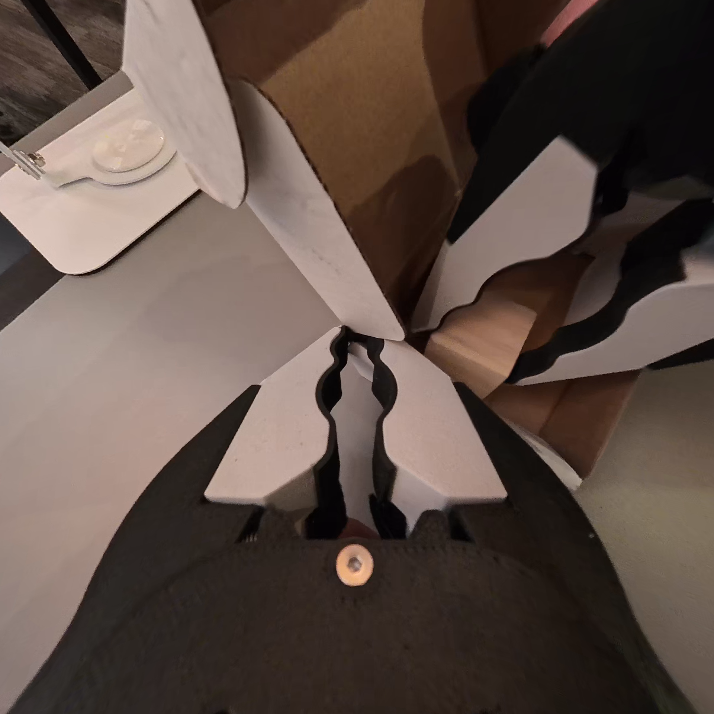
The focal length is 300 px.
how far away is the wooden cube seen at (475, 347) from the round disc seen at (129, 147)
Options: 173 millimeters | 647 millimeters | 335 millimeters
335 millimeters
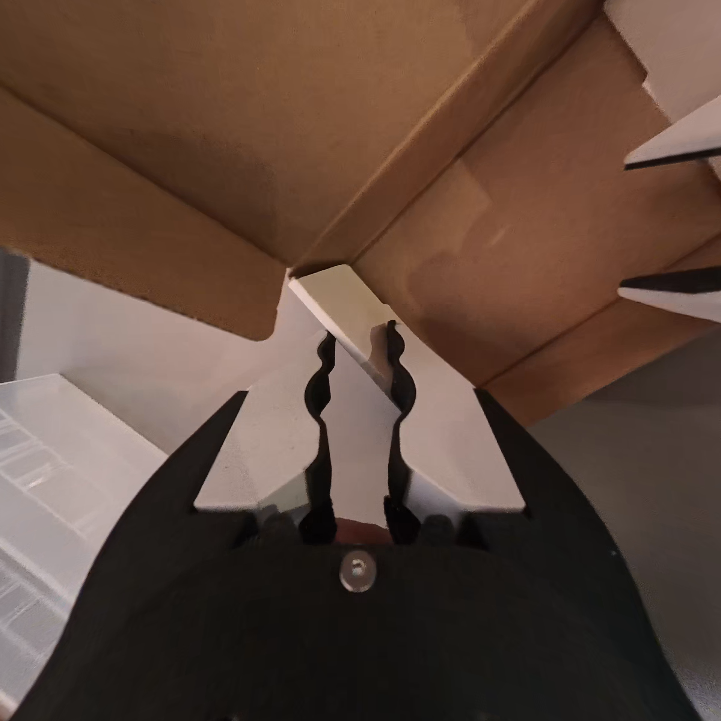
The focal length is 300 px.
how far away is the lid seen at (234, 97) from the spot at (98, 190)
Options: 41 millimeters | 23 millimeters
41 millimeters
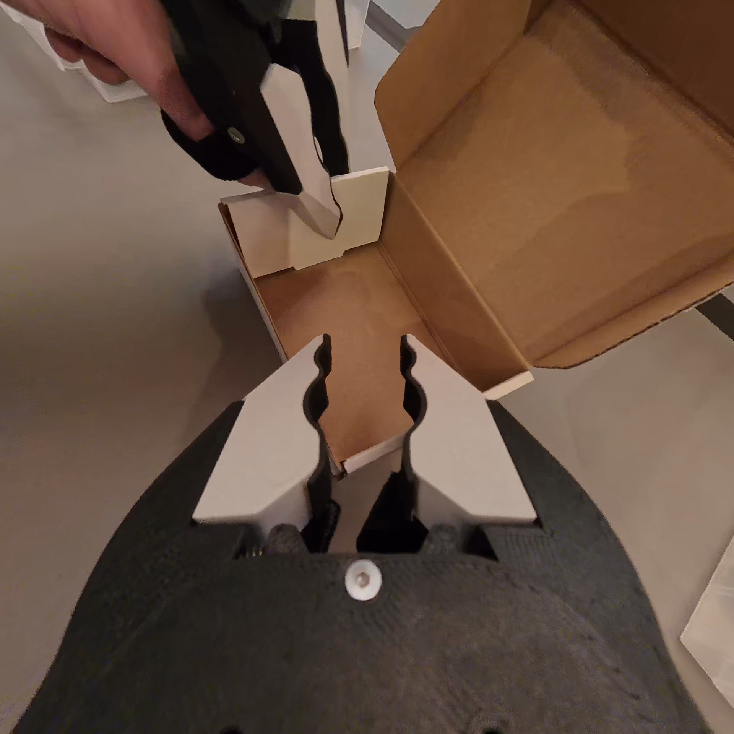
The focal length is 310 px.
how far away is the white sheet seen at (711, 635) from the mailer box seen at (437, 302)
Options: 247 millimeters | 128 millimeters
247 millimeters
